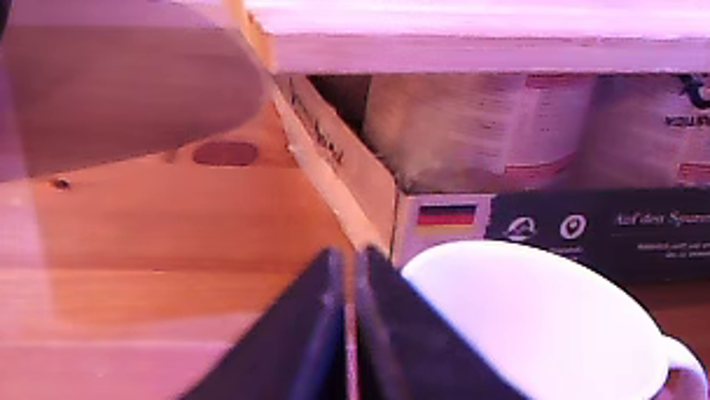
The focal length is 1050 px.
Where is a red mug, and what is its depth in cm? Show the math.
Position in the image: (552, 352)
Endpoints: (429, 248), (654, 398)
Span in pixels = √((654 - 429)² + (398 - 248)²) = 270 px
Physical span ≈ 8.3 cm
Depth = focal length × physical span / span in pixels = 1050 × 8.3 / 270 = 32.3 cm
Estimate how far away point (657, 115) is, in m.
0.481
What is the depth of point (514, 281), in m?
0.349
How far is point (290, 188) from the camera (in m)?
0.551
